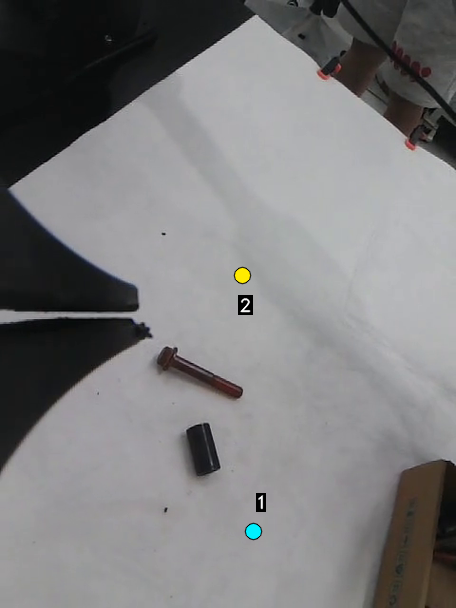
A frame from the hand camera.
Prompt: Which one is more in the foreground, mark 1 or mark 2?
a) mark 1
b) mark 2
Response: a

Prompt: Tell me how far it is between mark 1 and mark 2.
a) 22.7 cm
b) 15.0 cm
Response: a

